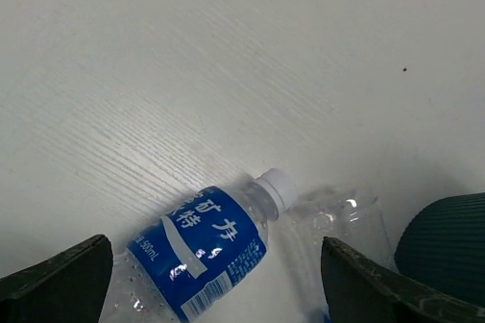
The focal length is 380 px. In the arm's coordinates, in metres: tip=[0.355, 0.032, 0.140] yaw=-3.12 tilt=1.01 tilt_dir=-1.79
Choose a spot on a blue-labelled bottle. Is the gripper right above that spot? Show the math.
Blue-labelled bottle: pixel (200, 249)
Where the gripper would land: (174, 241)
Offset right in the picture ≈ 0.014 m
Offset up in the picture ≈ -0.004 m
Picture right, in the arm's axes = (cos(yaw), sin(yaw)) = (cos(-3.12), sin(-3.12)) = (-1.000, -0.022)
Picture up, in the arm's axes = (-sin(yaw), cos(yaw)) = (0.022, -1.000)
Move = offset right × picture right + offset up × picture up = 0.014 × (-1.000, -0.022) + (-0.004) × (0.022, -1.000) = (-0.014, 0.004) m
New position = tip + move = (0.355, 0.032) + (-0.014, 0.004) = (0.341, 0.036) m
Length of the move = √((-0.014)² + 0.004²) = 0.015 m
Lined up (within 0.02 m)? 0.015 < 0.02, so yes
